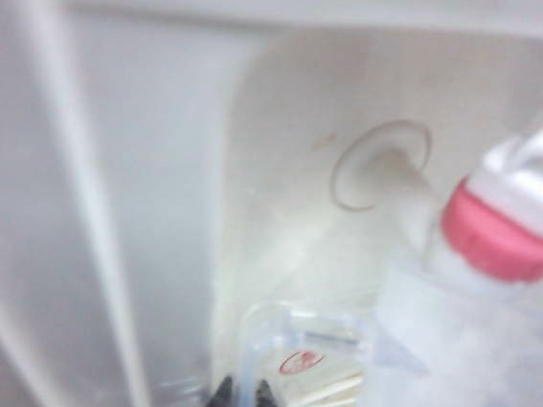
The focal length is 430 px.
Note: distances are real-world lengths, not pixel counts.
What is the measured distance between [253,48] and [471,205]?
0.189ft

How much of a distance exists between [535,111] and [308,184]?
83 millimetres

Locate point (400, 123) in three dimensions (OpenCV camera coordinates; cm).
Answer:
(3.7, -2.3, 12.4)

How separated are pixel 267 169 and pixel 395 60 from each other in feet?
0.14

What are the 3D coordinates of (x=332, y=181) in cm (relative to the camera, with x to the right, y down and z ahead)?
(1.8, -0.6, 12.8)

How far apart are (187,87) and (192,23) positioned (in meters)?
0.01

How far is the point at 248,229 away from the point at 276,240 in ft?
0.04

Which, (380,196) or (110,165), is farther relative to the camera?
(380,196)

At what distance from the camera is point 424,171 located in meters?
0.14

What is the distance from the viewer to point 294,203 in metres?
0.13

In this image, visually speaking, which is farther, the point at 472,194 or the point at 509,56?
the point at 509,56

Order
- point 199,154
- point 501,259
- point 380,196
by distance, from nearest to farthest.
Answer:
point 501,259 → point 199,154 → point 380,196

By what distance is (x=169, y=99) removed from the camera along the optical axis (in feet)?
0.32

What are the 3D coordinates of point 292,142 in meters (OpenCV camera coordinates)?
(0.006, -0.016, 0.114)

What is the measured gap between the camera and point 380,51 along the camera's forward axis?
109 mm

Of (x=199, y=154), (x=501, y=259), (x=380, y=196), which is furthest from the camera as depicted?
(x=380, y=196)

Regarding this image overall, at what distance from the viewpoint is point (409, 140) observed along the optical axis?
0.423ft

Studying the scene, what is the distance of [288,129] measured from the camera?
0.11m

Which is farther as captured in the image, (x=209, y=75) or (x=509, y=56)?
(x=509, y=56)

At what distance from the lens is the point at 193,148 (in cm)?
10.6

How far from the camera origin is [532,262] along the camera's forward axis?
8.3cm

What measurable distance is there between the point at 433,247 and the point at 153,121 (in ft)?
0.23

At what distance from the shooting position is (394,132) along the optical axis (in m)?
0.12
